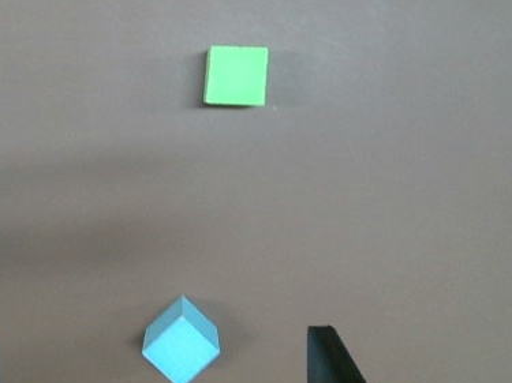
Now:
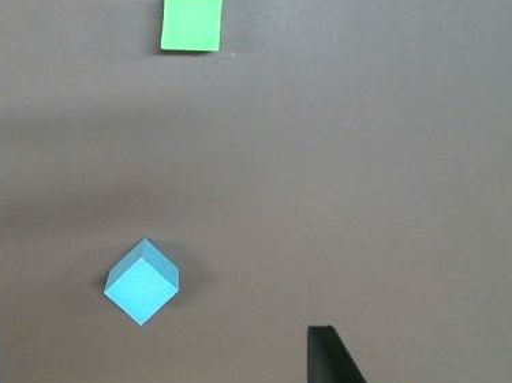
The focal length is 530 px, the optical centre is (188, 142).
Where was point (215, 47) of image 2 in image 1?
[260, 101]
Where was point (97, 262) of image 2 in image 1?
[133, 320]
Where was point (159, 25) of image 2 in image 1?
[202, 78]
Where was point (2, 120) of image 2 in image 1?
[40, 172]
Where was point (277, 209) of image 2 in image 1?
[320, 266]
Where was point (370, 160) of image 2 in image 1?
[415, 216]
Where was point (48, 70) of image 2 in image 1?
[89, 122]
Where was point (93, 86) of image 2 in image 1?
[134, 139]
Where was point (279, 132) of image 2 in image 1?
[321, 187]
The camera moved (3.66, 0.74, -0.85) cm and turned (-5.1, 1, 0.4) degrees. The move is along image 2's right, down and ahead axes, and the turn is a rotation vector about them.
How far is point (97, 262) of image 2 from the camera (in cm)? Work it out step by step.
In image 1: (133, 320)
Lens distortion: small
With the camera's turn undone = (133, 320) rotated by (5.1, -1, -0.4) degrees = (126, 270)
Shift in x = 126 - 97 = 29 px
Pixels from centre = 126 - 188 = -62 px
Depth = (focal length * move right - pixels from centre * move ahead) / shift = (530 * 3.66 - (-62) * (-0.85)) / 29 = (1939.8 - 52.7) / 29 = 1887.1 / 29 = 65.1 cm
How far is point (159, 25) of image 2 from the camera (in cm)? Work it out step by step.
In image 1: (202, 78)
Lens distortion: small
With the camera's turn undone = (202, 78) rotated by (5.1, -1, -0.4) degrees = (192, 29)
Shift in x = 192 - 159 = 33 px
Pixels from centre = 192 - 188 = 4 px
Depth = (focal length * move right - pixels from centre * move ahead) / shift = (530 * 3.66 - 4 * (-0.85)) / 33 = (1939.8 - (-3.4)) / 33 = 1943.2 / 33 = 58.9 cm
